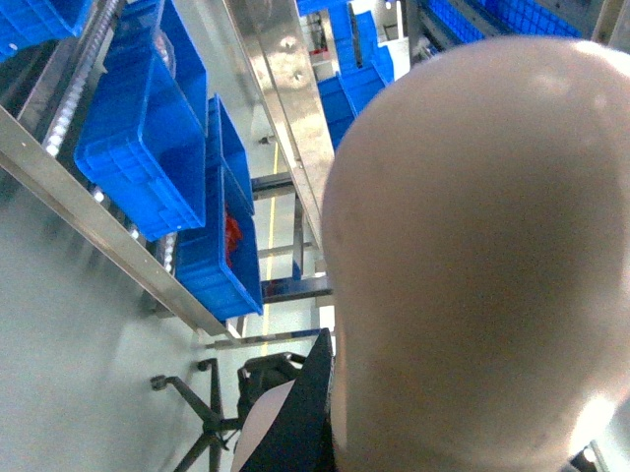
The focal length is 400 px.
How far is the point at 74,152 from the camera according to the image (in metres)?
0.825

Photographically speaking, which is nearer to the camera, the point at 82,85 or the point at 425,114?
the point at 425,114

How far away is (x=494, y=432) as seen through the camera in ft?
0.197

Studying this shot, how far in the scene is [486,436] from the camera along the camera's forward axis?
0.060 m

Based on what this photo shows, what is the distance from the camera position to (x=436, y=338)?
0.058 m

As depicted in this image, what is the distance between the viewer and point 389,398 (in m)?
0.063

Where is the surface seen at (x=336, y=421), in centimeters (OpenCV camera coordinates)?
(0.2, 3.4, 7.5)

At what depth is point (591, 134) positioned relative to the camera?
0.051m

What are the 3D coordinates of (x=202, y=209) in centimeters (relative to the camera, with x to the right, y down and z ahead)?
(-34.6, -9.5, 110.9)

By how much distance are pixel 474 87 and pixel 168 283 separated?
1193 millimetres

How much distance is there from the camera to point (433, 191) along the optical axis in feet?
0.178

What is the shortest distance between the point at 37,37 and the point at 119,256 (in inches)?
20.28

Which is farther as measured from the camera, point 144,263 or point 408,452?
point 144,263

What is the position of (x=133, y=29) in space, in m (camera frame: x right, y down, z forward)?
(-0.571, -0.637, 1.163)

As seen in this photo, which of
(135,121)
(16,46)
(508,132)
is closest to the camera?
(508,132)

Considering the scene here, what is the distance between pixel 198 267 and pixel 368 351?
1175mm

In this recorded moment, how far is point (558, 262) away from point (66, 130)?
1024 millimetres

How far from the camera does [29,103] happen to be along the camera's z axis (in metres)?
0.746

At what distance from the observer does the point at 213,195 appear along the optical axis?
133.5cm

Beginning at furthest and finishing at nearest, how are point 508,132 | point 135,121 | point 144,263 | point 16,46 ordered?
point 144,263
point 135,121
point 16,46
point 508,132

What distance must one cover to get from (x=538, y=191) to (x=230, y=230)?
1518 millimetres

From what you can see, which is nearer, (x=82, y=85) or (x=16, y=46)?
(x=16, y=46)
